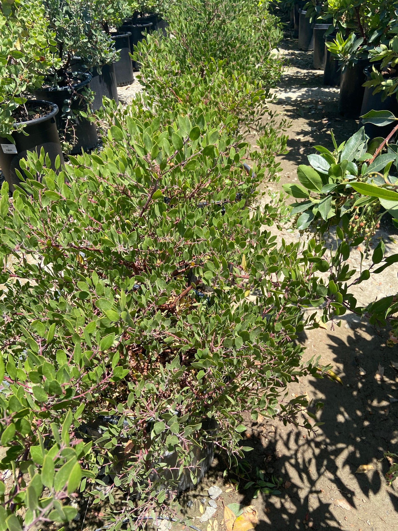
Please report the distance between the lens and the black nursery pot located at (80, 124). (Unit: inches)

102.0 in

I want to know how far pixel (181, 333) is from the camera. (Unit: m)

1.199 m

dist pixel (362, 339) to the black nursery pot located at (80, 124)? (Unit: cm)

168.0 cm

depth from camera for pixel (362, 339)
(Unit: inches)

67.8 in

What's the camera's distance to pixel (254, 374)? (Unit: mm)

1225 mm

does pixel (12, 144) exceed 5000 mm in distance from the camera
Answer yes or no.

no

